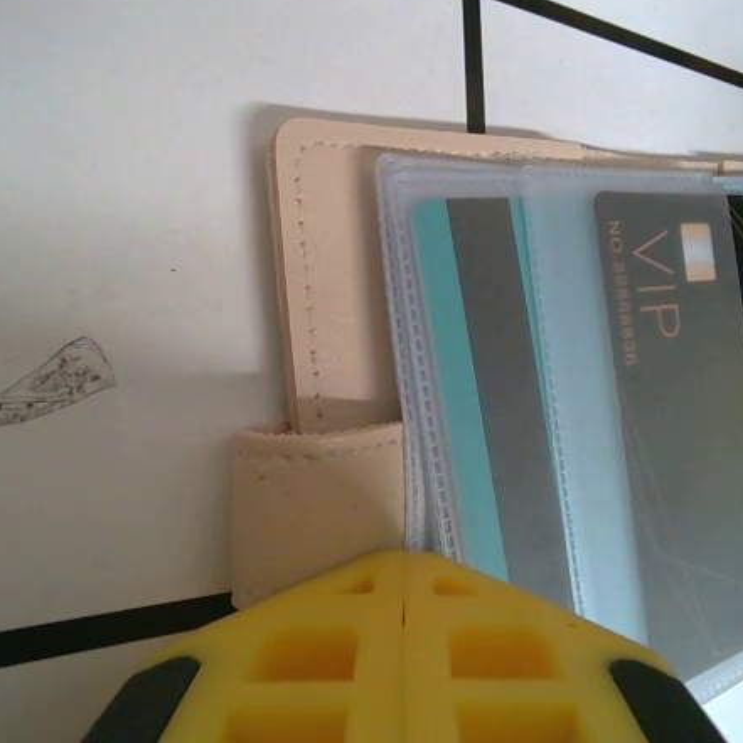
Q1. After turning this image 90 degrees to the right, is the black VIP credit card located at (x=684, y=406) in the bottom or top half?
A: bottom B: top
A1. A

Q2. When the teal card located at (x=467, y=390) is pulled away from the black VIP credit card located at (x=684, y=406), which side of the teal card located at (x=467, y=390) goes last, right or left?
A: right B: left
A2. A

